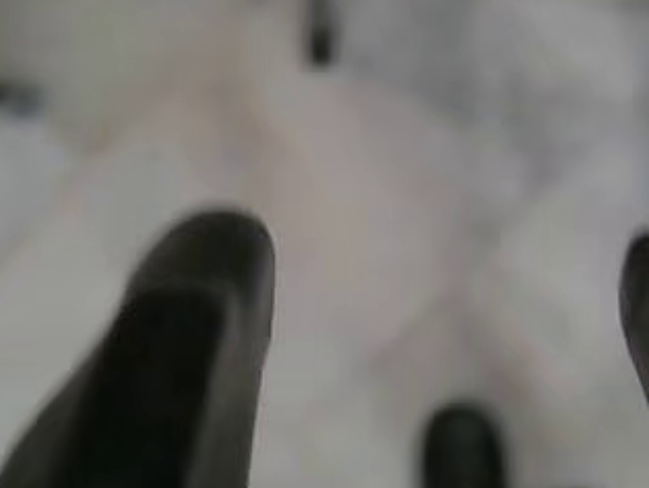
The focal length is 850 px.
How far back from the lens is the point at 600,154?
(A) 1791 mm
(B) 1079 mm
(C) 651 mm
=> C
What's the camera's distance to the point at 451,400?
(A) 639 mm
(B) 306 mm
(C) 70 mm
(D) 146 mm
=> A
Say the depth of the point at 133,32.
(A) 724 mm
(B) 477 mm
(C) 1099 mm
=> A
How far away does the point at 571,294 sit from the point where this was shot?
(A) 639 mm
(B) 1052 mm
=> A
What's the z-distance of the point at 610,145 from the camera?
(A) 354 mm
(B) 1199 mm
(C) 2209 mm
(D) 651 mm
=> D
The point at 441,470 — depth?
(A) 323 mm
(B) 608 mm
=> B
